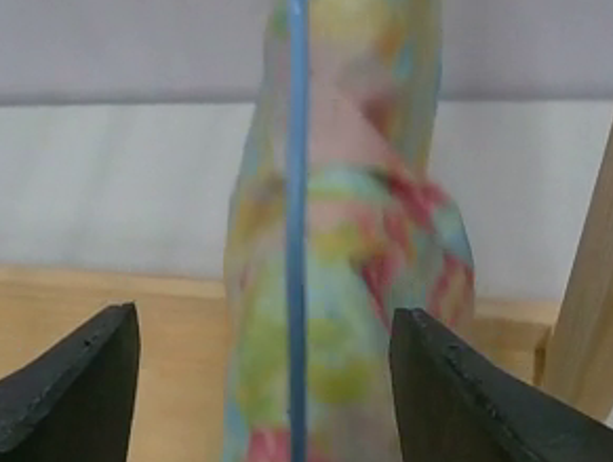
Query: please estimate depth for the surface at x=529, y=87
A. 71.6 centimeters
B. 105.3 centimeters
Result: A.
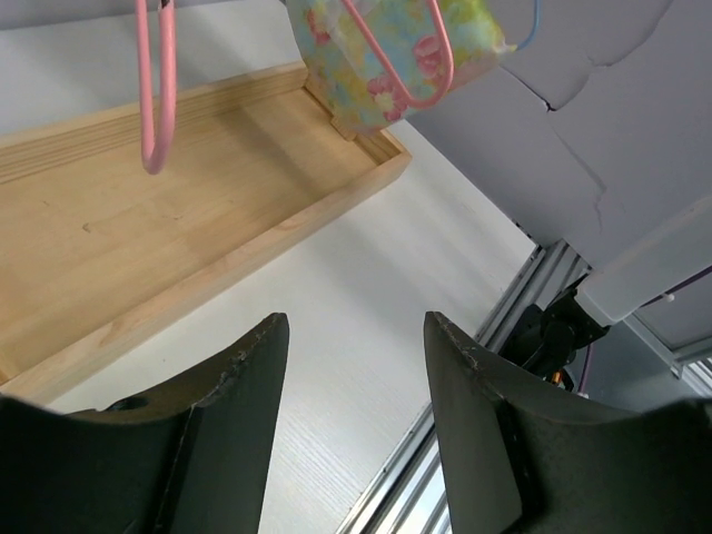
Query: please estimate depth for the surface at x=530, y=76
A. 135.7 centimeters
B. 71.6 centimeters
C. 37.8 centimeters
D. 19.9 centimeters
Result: B.
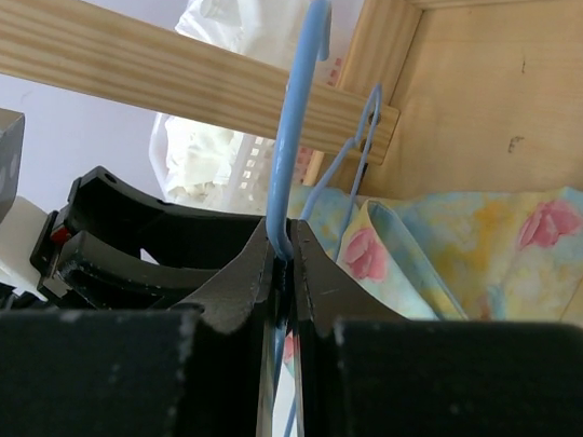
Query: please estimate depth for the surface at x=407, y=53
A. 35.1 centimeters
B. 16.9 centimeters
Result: A.
